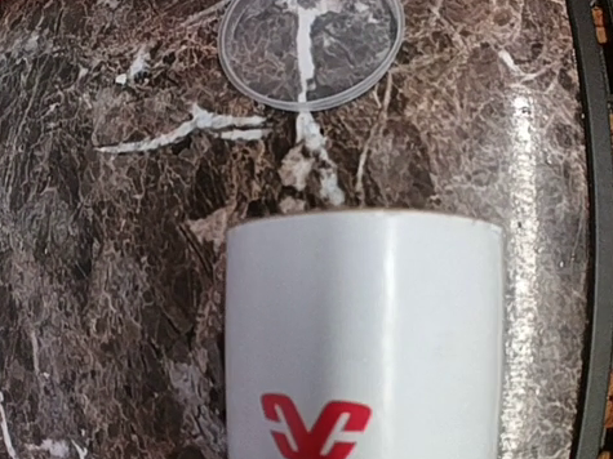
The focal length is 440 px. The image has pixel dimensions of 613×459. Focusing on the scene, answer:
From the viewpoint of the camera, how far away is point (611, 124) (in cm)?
12.5

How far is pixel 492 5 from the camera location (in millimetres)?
140

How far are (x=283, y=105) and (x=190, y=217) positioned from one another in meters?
0.050

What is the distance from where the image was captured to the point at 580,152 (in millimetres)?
126

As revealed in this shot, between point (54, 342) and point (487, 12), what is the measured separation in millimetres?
208

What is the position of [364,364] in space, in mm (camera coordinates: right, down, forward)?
(9, 21, 66)

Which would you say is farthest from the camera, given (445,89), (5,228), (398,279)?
(5,228)

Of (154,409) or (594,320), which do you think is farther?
(154,409)

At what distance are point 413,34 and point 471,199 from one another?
63mm

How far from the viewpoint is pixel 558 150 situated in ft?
0.418

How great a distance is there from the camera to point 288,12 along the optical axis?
155 millimetres

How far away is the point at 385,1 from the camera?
0.486ft

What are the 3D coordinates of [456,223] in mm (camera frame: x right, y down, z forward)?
(25, -1, 71)

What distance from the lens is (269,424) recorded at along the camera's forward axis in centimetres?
7.2

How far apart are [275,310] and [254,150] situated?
0.087 metres

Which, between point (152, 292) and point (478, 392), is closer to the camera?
point (478, 392)

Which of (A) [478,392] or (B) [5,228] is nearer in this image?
(A) [478,392]

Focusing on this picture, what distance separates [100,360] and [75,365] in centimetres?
1.3

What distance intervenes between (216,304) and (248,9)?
112 millimetres

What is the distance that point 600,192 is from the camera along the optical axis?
0.402ft

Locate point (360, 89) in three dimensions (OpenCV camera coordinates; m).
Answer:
(0.018, -0.047, 0.144)

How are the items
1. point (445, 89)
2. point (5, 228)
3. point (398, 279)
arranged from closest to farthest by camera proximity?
point (398, 279), point (445, 89), point (5, 228)

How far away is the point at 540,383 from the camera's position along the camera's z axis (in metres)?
0.118
